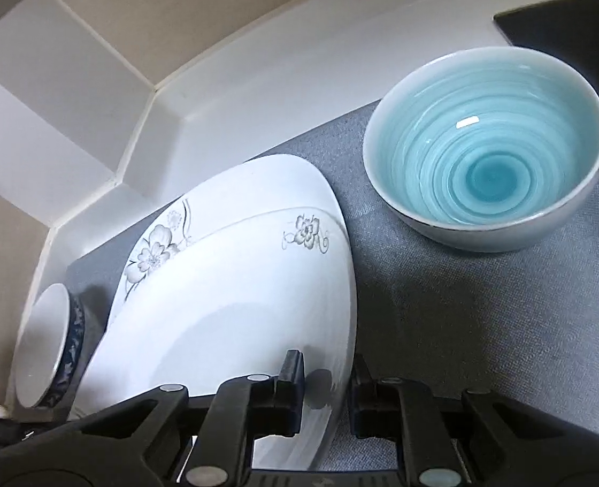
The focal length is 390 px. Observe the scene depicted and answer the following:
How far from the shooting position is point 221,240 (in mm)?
238

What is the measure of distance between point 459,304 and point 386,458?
0.081m

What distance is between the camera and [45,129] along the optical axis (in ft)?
1.005

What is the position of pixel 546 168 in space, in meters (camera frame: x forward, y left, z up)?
(0.180, -0.131, 0.042)

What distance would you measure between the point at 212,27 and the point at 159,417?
412mm

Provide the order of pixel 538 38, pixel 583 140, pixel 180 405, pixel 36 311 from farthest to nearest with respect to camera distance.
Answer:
pixel 36 311
pixel 538 38
pixel 583 140
pixel 180 405

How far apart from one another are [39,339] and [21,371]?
0.160 feet

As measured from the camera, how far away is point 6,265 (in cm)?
35.7

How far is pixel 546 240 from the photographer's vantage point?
16.8 centimetres

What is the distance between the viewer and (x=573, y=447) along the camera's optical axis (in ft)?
0.172

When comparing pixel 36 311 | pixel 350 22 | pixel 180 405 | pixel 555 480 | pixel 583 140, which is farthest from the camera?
pixel 350 22

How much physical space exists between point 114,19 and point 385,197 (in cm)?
38.1

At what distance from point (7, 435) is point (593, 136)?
0.319 meters

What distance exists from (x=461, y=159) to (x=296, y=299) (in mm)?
123

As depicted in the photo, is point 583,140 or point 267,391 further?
point 583,140

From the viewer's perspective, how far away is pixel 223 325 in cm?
21.4

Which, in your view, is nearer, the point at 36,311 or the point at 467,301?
the point at 467,301

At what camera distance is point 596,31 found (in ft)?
0.670

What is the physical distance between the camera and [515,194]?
18.8cm

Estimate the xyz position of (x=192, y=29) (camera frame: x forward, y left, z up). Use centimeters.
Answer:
(37.8, 11.9, 23.3)

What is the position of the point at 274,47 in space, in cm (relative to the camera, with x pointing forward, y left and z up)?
(38.7, 2.9, 20.8)

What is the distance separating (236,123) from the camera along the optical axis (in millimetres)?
384

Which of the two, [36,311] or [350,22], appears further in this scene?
[350,22]
